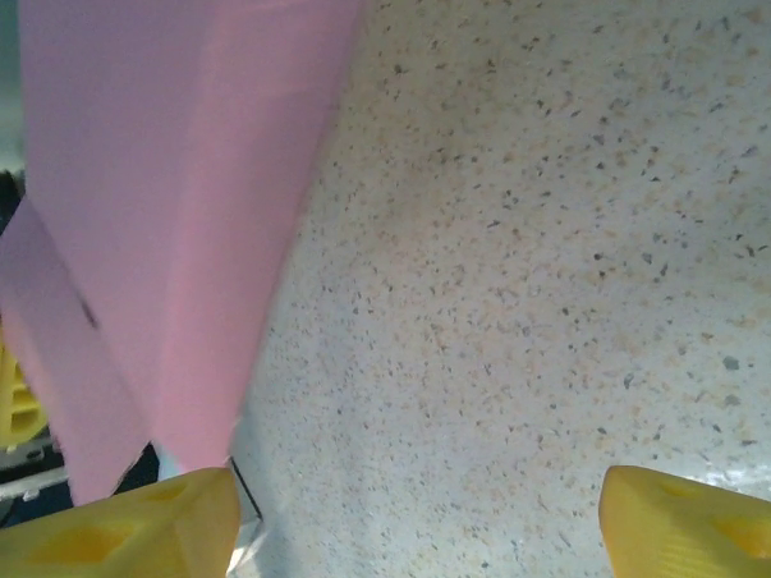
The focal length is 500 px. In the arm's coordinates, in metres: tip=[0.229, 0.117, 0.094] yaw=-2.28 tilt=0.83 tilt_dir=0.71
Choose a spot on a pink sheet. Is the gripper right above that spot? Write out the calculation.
Pink sheet: at (220, 148)
Going straight down, the gripper lands at: (628, 356)
Error right in the picture ≈ -0.046 m
Error up in the picture ≈ 0.060 m
Picture right, in the arm's axes = (cos(yaw), sin(yaw)) = (cos(-2.28), sin(-2.28)) = (-0.651, -0.759)
Picture up, in the arm's axes = (-sin(yaw), cos(yaw)) = (0.759, -0.651)
Move = error right × picture right + error up × picture up = -0.046 × (-0.651, -0.759) + 0.060 × (0.759, -0.651) = (0.075, -0.004) m
Target = tip + move = (0.229, 0.117) + (0.075, -0.004) = (0.304, 0.113) m
Distance to move = √(0.075² + (-0.004)²) = 0.075 m
Lined up (within 0.02 m)? 0.075 ≥ 0.02, so no
